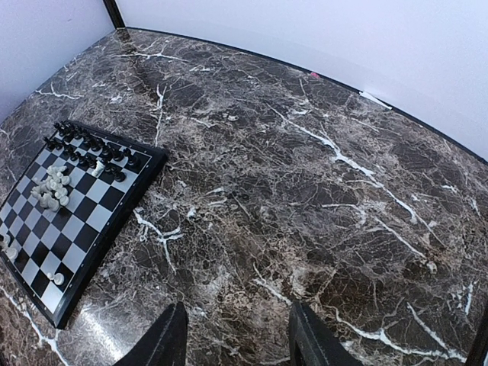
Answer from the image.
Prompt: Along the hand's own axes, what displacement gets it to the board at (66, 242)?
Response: 232 millimeters to the left; 113 millimeters down; 171 millimeters forward

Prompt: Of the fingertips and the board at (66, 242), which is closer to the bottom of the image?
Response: the fingertips

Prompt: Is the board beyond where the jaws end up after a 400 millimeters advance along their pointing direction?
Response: nope

